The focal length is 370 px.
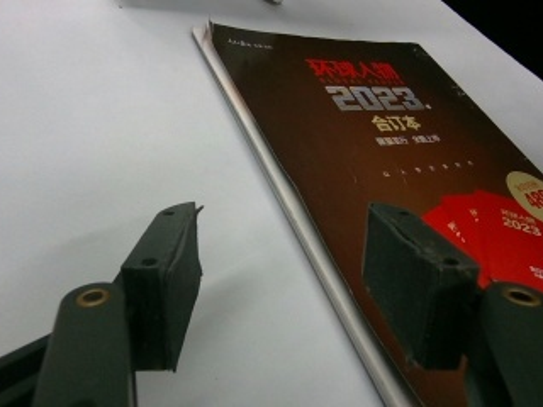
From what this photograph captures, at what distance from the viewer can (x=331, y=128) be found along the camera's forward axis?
210 mm

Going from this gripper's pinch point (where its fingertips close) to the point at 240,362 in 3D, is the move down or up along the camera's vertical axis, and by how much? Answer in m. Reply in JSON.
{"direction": "down", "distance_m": 0.046}

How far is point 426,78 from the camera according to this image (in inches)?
11.61

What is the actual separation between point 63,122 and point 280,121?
0.104 m

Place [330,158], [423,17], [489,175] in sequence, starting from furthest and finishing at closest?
[423,17] → [489,175] → [330,158]

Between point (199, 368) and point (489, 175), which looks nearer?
point (199, 368)

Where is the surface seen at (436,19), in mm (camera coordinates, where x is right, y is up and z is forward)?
(181, 202, 412)

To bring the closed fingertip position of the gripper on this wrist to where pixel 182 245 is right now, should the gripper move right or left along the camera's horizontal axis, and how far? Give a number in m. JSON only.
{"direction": "left", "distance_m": 0.024}

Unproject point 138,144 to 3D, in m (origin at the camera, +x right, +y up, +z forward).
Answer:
(-0.059, 0.026, 0.161)

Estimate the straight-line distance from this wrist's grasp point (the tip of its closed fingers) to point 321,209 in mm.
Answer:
58

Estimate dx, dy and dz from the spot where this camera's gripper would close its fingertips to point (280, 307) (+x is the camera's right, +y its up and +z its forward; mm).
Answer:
(0, -32, 26)

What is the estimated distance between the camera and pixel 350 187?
0.607 ft

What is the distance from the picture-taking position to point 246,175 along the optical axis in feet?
0.571

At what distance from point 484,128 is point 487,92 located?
8.1 cm

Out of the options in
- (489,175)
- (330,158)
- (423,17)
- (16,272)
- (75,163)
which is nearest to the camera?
(16,272)

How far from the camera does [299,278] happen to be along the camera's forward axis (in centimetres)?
15.1

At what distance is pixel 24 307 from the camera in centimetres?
10.8

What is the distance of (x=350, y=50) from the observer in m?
0.277

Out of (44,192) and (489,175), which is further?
(489,175)

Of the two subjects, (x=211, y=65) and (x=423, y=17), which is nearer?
(x=211, y=65)

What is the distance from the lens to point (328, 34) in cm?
29.1

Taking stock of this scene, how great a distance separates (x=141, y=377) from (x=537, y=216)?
0.239 metres

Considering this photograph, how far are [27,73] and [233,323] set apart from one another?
0.145 meters

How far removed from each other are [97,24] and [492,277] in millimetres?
246

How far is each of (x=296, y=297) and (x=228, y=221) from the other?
0.042m

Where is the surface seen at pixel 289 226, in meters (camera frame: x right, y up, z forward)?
(0.008, -0.010, 0.165)

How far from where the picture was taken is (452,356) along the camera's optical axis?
0.076m
